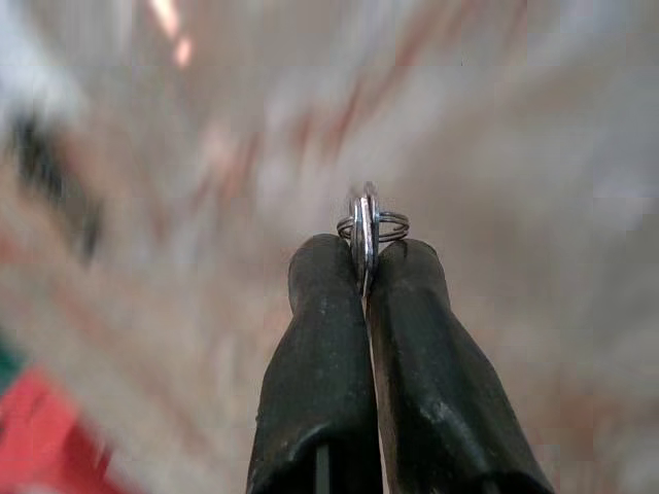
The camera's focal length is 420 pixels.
Estimate how far from the lens the point at 38,26 is. In centimetres, please. Format: JSON
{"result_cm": 20.0}
Estimate how far from the lens the point at 127,234 is. In centimetres, please. Format: JSON
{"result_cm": 26.6}
Estimate how far from the lens the point at 322,273 is. In centimetres, please. Format: JSON
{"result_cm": 8.0}
Estimate how far from the lens the point at 515,139 is. In centimetres, please. Format: JSON
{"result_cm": 17.0}
Estimate how far from the lens the point at 57,36 is. In centimetres, please. Format: JSON
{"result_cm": 20.1}
Estimate how far from the lens the point at 586,406 is. In centimetres, please. Format: JSON
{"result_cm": 24.6}
